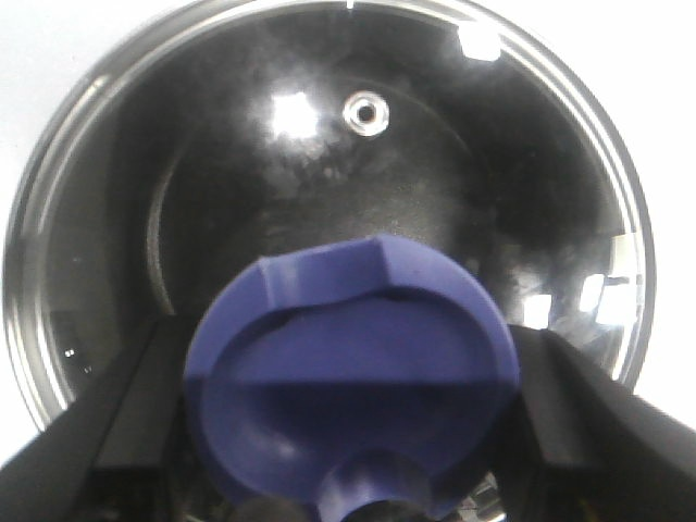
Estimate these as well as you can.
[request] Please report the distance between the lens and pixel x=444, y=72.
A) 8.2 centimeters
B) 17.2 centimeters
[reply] B
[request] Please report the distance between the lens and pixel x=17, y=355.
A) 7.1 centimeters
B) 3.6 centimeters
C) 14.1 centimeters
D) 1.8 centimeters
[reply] C
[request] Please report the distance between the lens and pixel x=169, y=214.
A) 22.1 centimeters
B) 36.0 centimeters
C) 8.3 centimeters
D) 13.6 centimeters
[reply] A
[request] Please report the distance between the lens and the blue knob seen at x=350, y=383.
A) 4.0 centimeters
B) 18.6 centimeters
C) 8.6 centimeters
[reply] C
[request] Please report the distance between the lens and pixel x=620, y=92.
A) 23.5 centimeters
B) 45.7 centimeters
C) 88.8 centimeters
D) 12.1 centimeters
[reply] A
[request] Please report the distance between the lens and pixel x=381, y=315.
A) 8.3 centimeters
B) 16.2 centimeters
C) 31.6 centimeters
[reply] A
